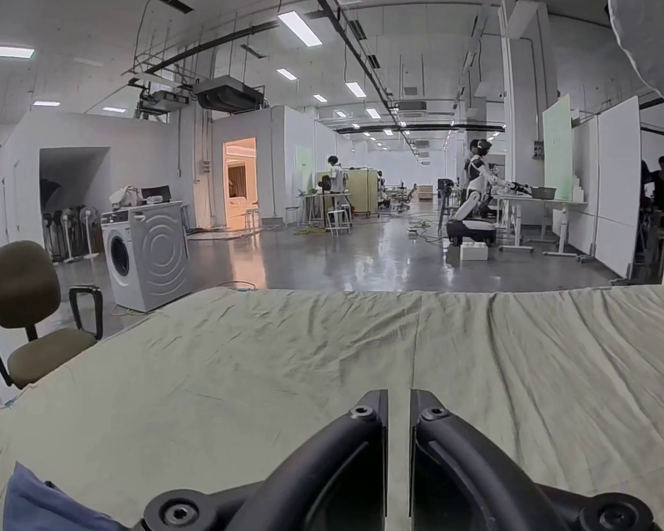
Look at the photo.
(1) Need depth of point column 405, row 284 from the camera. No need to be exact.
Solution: 110 inches.
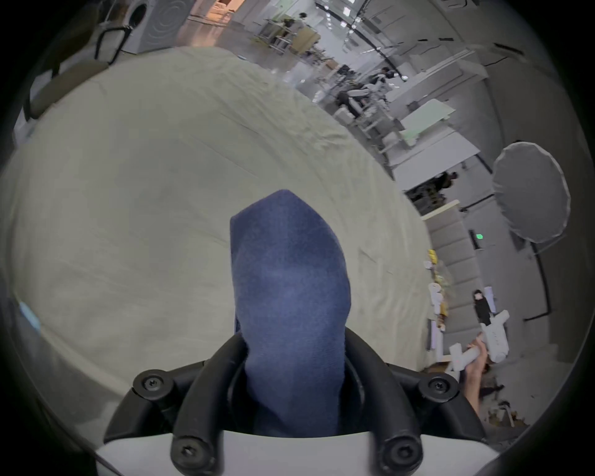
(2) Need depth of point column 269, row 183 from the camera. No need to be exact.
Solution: 13 inches.
